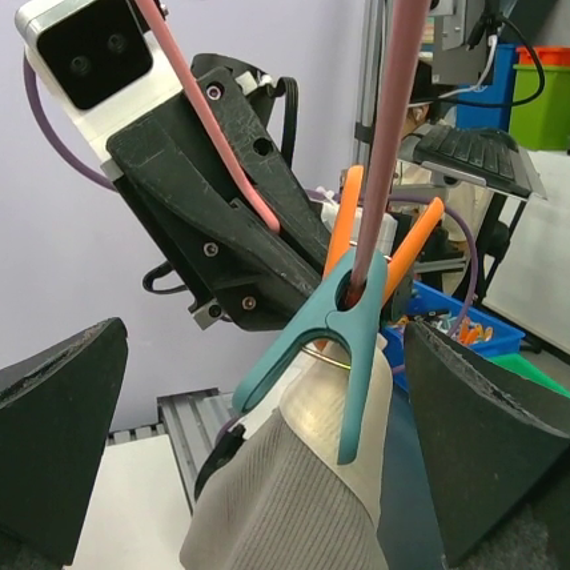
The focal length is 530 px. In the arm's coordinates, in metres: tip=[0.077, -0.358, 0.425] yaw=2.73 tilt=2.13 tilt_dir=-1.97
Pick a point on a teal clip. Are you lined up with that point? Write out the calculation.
Teal clip: at (353, 326)
Going straight down, the gripper lands at: (265, 366)
Offset right in the picture: about 0.023 m
Offset up in the picture: about -0.011 m (measured parallel to the ground, though from here the point appears above the landing spot)
Picture right, in the arm's axes = (cos(yaw), sin(yaw)) = (cos(2.73), sin(2.73)) = (-0.916, 0.400)
Picture up, in the arm's axes = (-sin(yaw), cos(yaw)) = (-0.400, -0.916)
Move = offset right * picture right + offset up * picture up = 0.023 * (-0.916, 0.400) + (-0.011) * (-0.400, -0.916) = (-0.017, 0.019) m
Goal = tip + move = (0.077, -0.358) + (-0.017, 0.019) = (0.060, -0.339) m
Distance to move = sqrt((-0.017)^2 + 0.019^2) = 0.025 m
Lined up (within 0.02 m)? 0.025 >= 0.02, so no
